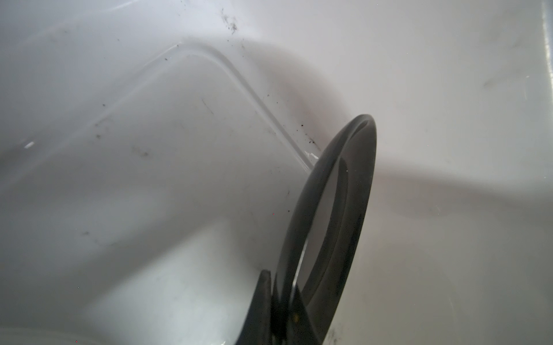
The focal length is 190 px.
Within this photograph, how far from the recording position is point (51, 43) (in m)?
0.079

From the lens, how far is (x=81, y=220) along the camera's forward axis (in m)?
0.086

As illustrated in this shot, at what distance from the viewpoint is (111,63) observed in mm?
96

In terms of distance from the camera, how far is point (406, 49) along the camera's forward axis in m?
0.118

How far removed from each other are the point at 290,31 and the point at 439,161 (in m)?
0.155

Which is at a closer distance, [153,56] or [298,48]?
[153,56]

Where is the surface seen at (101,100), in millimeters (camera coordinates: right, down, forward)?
(-85, -31, 95)

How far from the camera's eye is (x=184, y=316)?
10.7 centimetres

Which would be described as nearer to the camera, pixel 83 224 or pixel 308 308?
pixel 83 224

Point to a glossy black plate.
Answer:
(344, 194)

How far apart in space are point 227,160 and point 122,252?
72 millimetres

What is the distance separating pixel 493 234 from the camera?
0.150 metres

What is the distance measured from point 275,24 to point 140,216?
146 millimetres

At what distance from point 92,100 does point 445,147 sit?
229mm

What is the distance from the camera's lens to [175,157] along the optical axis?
11.4cm

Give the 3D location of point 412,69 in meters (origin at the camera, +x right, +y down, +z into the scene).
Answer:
(0.089, -0.059, 0.125)

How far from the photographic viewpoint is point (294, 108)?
17.5 centimetres

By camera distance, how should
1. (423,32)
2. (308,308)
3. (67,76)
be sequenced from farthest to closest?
(308,308) > (423,32) > (67,76)
